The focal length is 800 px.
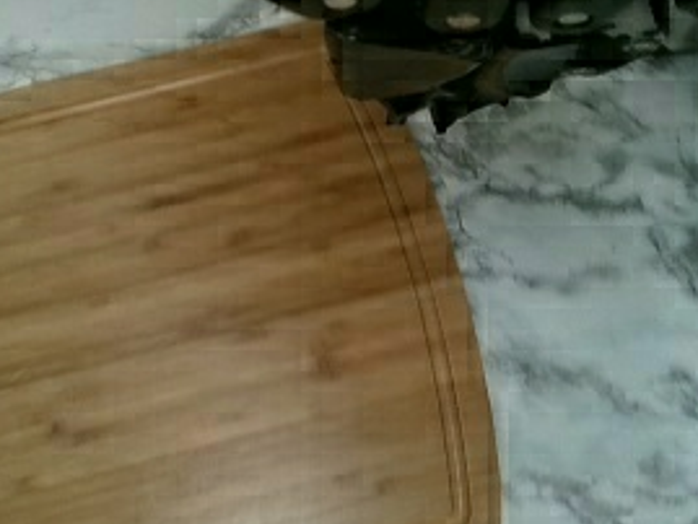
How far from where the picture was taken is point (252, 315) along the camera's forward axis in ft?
1.357

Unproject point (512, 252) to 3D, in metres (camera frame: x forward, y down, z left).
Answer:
(0.447, -0.005, -0.089)

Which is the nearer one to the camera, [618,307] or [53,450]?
[53,450]

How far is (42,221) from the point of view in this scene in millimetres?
418

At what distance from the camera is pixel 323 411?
1.330 ft

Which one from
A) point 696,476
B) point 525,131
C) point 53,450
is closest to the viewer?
point 53,450

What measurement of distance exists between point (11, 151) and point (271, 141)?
14.3 cm

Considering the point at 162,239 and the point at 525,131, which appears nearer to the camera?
the point at 162,239

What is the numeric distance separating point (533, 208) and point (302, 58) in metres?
0.153

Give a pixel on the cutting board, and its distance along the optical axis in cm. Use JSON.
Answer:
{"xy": [84, 333], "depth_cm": 40.6}

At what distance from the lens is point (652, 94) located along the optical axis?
47.3 centimetres

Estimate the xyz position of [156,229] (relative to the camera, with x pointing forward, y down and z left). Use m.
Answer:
(0.421, -0.017, 0.102)

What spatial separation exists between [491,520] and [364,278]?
13.5 cm

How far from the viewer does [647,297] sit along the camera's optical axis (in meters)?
0.445

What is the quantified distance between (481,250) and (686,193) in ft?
0.386

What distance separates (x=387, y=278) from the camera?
0.422 meters

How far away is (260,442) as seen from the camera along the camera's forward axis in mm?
400

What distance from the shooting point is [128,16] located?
46.7cm
